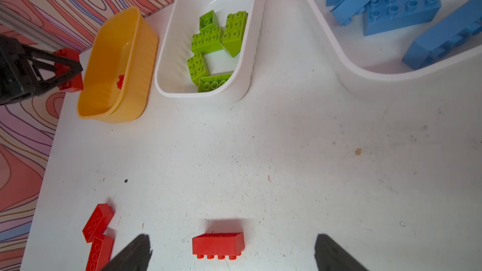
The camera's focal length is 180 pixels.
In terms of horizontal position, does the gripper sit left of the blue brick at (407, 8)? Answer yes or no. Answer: yes
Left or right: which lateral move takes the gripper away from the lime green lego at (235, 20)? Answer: left
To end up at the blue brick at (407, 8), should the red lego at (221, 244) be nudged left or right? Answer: right
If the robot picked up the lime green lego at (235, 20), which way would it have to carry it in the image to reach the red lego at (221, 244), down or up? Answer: down
